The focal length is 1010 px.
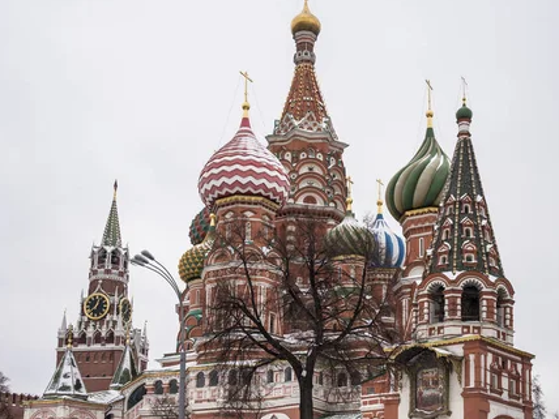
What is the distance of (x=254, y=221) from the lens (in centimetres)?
5337

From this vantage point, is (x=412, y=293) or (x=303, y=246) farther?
(x=412, y=293)

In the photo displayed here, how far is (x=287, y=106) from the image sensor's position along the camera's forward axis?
2445 inches

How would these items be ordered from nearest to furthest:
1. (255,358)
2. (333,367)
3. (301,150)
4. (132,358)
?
(333,367) → (255,358) → (301,150) → (132,358)

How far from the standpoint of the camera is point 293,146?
5974 centimetres

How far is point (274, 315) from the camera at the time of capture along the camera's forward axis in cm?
5011

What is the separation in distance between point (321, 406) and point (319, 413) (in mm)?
460

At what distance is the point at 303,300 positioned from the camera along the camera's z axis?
111 feet

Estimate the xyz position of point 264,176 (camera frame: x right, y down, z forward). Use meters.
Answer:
(-0.80, -1.73, 53.56)

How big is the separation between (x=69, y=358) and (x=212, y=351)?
20.4 metres

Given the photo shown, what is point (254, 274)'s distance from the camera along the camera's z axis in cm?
5030

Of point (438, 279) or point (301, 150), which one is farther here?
point (301, 150)

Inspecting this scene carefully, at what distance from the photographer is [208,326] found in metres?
39.0

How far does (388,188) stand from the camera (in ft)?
178

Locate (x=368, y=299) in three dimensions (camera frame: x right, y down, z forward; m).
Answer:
(3.09, 3.11, 34.63)

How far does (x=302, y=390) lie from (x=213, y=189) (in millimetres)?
24495

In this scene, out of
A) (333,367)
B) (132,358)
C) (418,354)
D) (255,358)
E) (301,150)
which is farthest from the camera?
(132,358)

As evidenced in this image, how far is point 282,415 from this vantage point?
4667 centimetres

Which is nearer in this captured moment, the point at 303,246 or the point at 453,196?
the point at 303,246

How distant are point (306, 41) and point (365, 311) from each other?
33871mm

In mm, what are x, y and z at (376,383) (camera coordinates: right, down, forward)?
(3984, 7116, 41022)

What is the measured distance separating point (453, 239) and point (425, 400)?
6.72m

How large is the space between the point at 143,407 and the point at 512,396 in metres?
21.2
